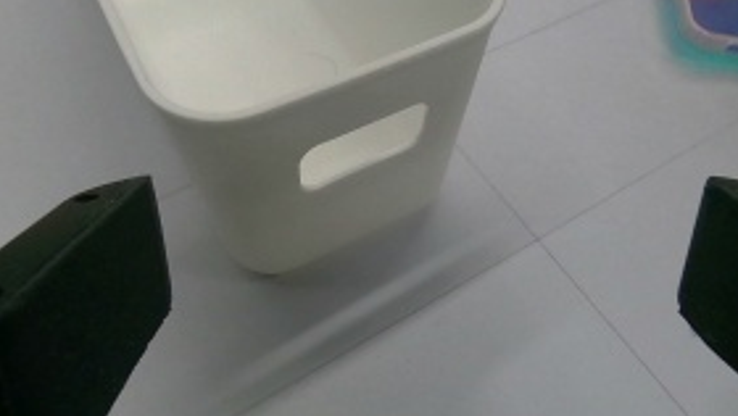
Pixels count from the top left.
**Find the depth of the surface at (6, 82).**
Close to 26.0 cm.

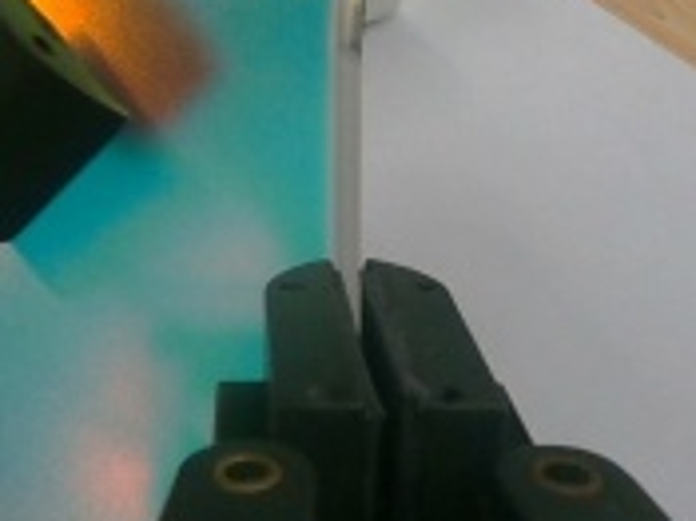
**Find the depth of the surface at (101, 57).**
Close to 11.0 cm.

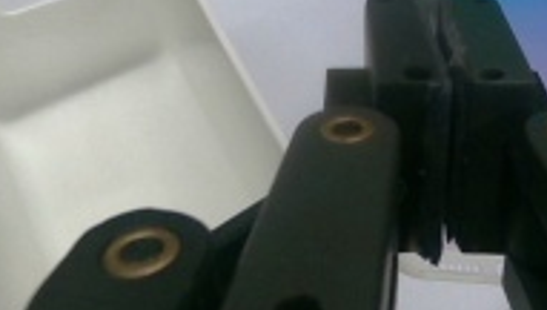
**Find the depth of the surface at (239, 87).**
Close to 22.3 cm.

